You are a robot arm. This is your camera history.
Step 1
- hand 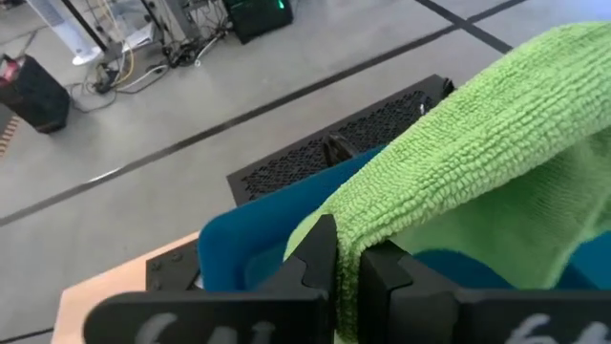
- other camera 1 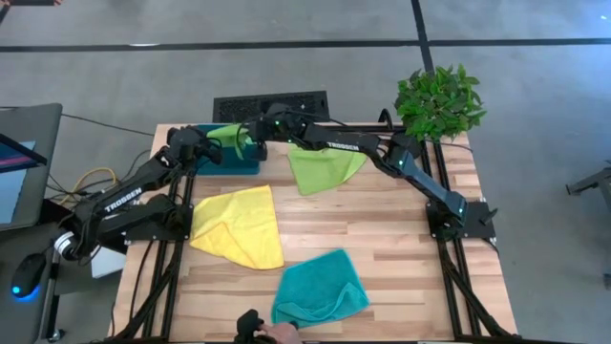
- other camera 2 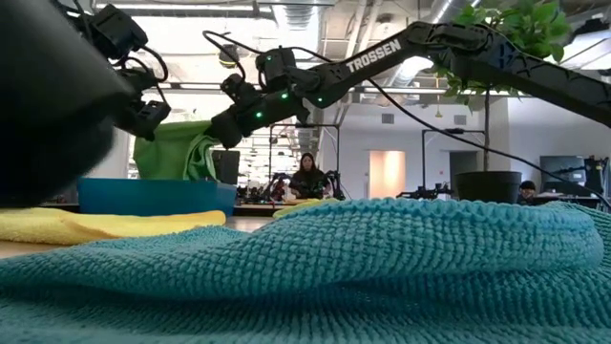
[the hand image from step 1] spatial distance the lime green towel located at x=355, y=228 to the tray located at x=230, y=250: 18 cm
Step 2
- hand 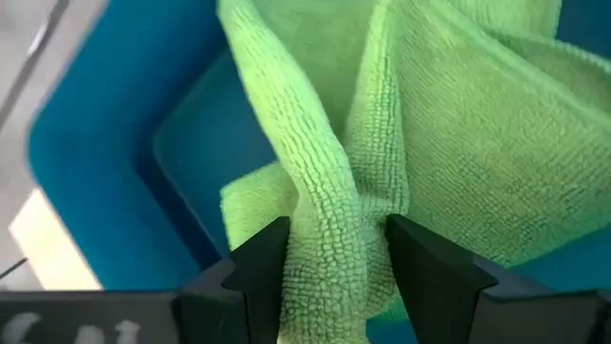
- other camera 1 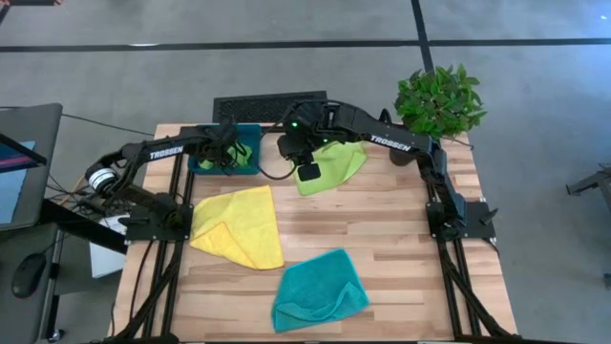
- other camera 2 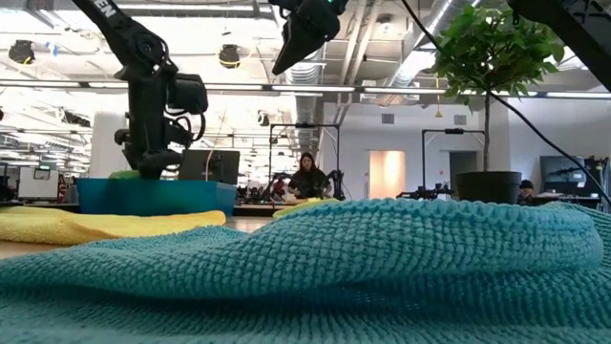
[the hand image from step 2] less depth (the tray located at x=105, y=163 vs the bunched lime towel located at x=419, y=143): The bunched lime towel
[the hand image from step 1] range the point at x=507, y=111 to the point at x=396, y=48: 185 cm
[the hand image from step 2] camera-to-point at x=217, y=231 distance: 19 cm
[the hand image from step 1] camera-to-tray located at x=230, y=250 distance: 24 cm
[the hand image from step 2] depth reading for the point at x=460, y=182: 11 cm
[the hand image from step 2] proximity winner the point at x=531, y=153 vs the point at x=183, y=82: The point at x=531, y=153
